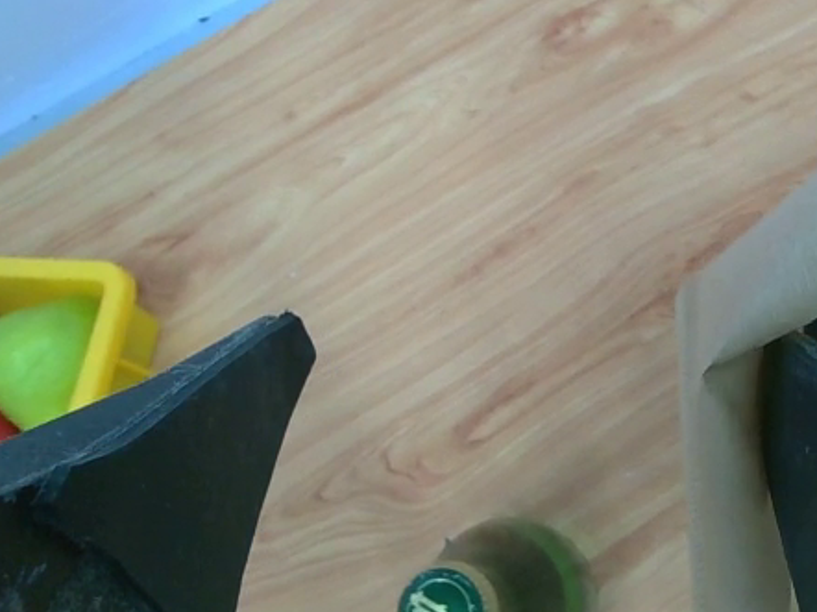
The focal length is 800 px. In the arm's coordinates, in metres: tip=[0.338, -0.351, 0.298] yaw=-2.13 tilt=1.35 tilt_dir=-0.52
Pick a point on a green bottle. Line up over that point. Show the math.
Green bottle: at (492, 607)
Spot straight below the gripper: (612, 518)
Gap right in the picture ≈ -0.025 m
Gap up in the picture ≈ -0.045 m
Picture right, in the arm's axes = (cos(yaw), sin(yaw)) = (cos(-2.13), sin(-2.13)) = (-0.531, -0.848)
Picture up, in the arm's axes = (-sin(yaw), cos(yaw)) = (0.848, -0.531)
Move = gap right · picture right + gap up · picture up = -0.025 · (-0.531, -0.848) + (-0.045) · (0.848, -0.531) = (-0.025, 0.045) m
Target = tip + move = (0.338, -0.351) + (-0.025, 0.045) = (0.313, -0.306) m
Distance to move = √((-0.025)² + 0.045²) = 0.051 m
Lined up to begin with (within 0.02 m)? 0.051 ≥ 0.02, so no
